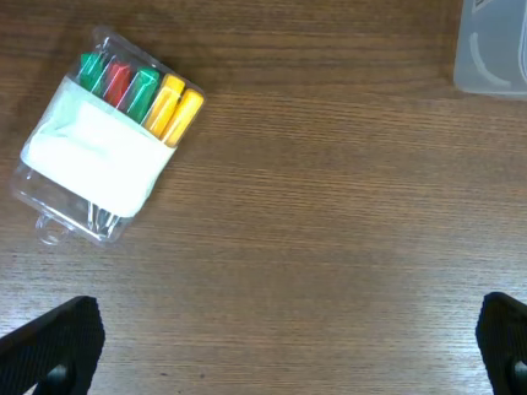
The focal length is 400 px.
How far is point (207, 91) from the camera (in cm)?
24.3
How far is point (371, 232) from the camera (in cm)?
25.6
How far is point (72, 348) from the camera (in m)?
0.083
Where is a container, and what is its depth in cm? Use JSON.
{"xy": [124, 107], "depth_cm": 22.0}
